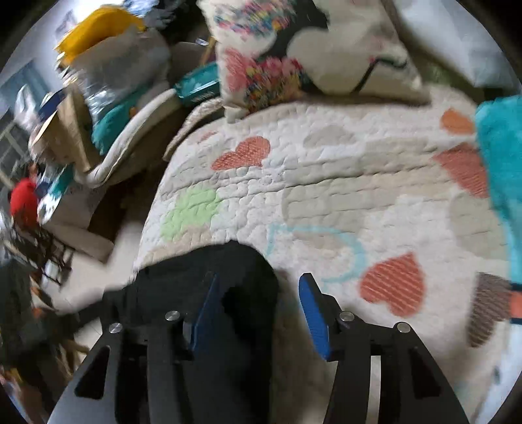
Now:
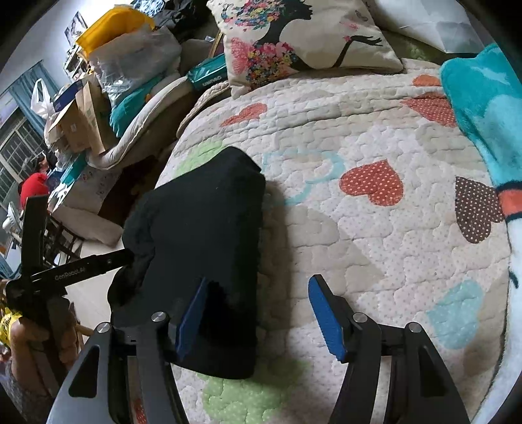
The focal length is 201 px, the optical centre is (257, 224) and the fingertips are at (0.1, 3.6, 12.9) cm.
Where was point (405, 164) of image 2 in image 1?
[431, 259]
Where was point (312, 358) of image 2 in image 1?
out of view
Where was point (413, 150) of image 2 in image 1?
[442, 236]
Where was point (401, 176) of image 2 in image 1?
[426, 276]
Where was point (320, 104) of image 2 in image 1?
[339, 155]
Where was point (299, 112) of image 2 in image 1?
[313, 163]
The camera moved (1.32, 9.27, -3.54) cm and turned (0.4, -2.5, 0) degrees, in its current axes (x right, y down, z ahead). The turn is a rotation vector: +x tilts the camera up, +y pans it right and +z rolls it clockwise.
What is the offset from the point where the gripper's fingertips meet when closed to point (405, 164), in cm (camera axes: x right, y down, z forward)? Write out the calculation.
Match in image 1: (431, 259)
Lens distortion: too large to triangulate
Depth by eye ≈ 15.6 cm
Right of the camera ≈ 14.8 cm
Down from the camera ≈ -6.0 cm
Offset = (right, down, depth) - fingertips = (14.8, -6.0, 15.6) - (0.1, 3.6, 12.9) = (14.7, -9.6, 2.7) cm
Would closing now pinch that exact spot? no
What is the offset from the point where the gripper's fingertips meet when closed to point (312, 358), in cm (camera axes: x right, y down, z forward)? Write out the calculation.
Match in image 1: out of view, so can't triangulate
Depth by eye ≈ 11.2 cm
Right of the camera ≈ 3.7 cm
Down from the camera ≈ 9.3 cm
Offset = (right, down, depth) - fingertips = (3.7, 9.3, 11.2) - (0.1, 3.6, 12.9) = (3.6, 5.7, -1.7) cm
Would closing now pinch that exact spot? no
